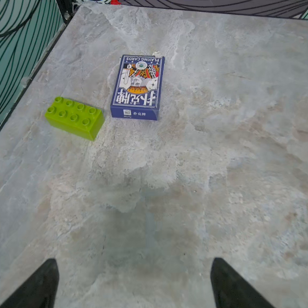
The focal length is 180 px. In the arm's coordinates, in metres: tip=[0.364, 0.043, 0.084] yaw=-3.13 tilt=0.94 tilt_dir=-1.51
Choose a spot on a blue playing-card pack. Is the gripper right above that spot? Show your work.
Blue playing-card pack: at (137, 85)
Spot straight below the gripper: (140, 262)
Offset right in the image ≈ 0.001 m
Offset up in the image ≈ 0.194 m
Image right, in the arm's axes = (cos(yaw), sin(yaw)) = (cos(-3.13), sin(-3.13)) = (-1.000, -0.012)
Image up, in the arm's axes = (-sin(yaw), cos(yaw)) = (0.012, -1.000)
Move = offset right × image right + offset up × image up = 0.001 × (-1.000, -0.012) + 0.194 × (0.012, -1.000) = (0.001, -0.194) m
New position = tip + move = (0.364, 0.043) + (0.001, -0.194) = (0.365, -0.151) m
Length of the move = √(0.001² + (-0.194)²) = 0.194 m
Lined up (within 0.02 m)? 0.194 ≥ 0.02, so no
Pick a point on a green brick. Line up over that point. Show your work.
Green brick: at (75, 120)
Spot straight below the gripper: (140, 262)
Offset right in the image ≈ -0.075 m
Offset up in the image ≈ 0.145 m
Image right, in the arm's axes = (cos(yaw), sin(yaw)) = (cos(-3.13), sin(-3.13)) = (-1.000, -0.012)
Image up, in the arm's axes = (-sin(yaw), cos(yaw)) = (0.012, -1.000)
Move = offset right × image right + offset up × image up = -0.075 × (-1.000, -0.012) + 0.145 × (0.012, -1.000) = (0.077, -0.144) m
New position = tip + move = (0.364, 0.043) + (0.077, -0.144) = (0.441, -0.101) m
Length of the move = √(0.077² + (-0.144)²) = 0.163 m
Already lined up (within 0.02 m)? 0.163 ≥ 0.02, so no
